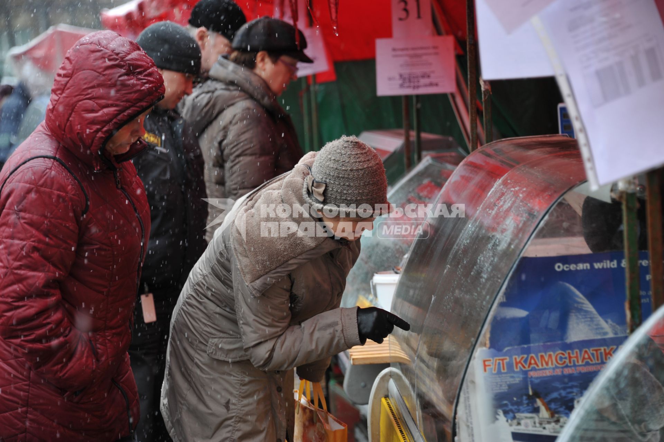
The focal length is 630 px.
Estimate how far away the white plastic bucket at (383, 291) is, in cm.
307.4
